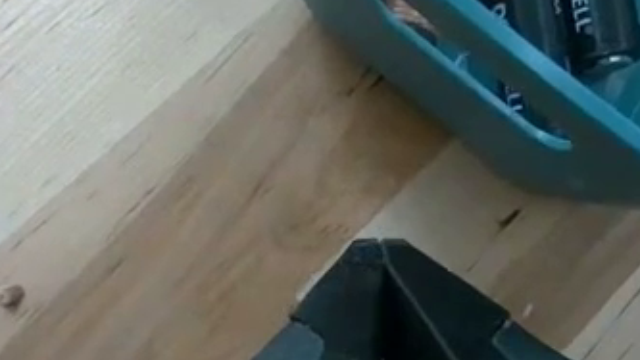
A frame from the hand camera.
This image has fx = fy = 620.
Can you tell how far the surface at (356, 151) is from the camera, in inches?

Somewhere near 4.9 in.

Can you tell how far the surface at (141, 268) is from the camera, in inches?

Somewhere near 4.6 in.

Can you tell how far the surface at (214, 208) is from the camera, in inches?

Somewhere near 4.7 in.

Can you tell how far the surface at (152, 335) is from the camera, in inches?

Somewhere near 4.6 in.

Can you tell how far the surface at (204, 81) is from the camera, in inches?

Somewhere near 4.8 in.

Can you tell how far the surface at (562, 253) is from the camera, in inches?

Somewhere near 4.9 in.

